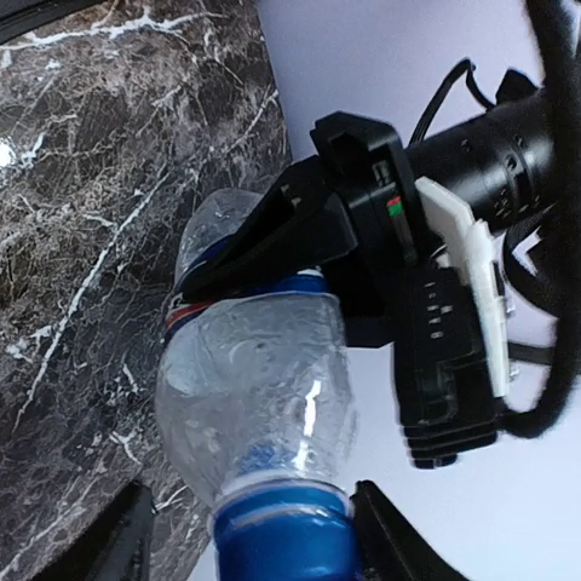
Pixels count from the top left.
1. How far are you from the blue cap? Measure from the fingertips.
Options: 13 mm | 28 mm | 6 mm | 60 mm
28 mm
